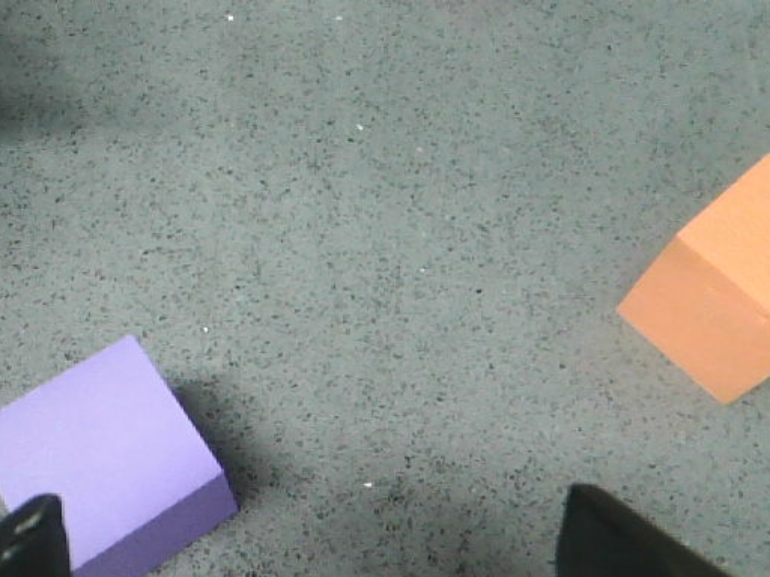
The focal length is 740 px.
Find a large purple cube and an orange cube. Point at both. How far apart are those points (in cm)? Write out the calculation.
Large purple cube: at (100, 436), depth ≈ 24.0 cm
Orange cube: at (715, 301), depth ≈ 27.9 cm
Gap in the image plane ≈ 22.4 cm
Depth gap = 27.9 - 24.0 = 3.9 cm
Straight-line distance = √(gap in the image plane² + depth gap²) = √(22.4² + 3.9²) = 22.7 cm
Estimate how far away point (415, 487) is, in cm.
29.4
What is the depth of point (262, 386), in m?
0.310
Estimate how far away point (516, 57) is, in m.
0.389
